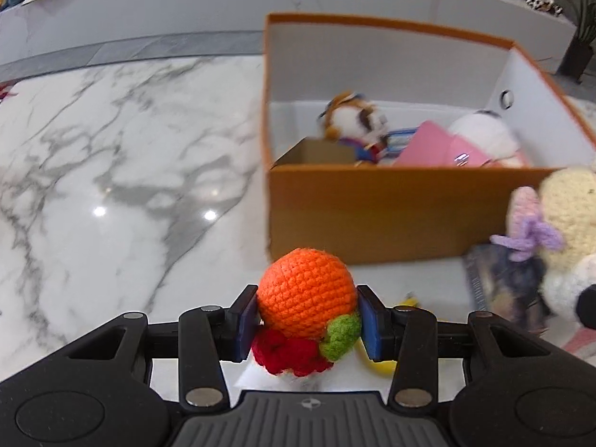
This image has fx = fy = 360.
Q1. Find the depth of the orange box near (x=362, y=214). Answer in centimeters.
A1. Approximately 22.8 cm

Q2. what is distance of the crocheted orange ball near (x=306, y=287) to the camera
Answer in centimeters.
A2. Approximately 12.6 cm

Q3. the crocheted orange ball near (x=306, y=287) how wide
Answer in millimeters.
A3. Approximately 37 mm

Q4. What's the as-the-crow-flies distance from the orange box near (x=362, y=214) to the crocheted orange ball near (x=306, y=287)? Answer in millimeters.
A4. Approximately 110 mm

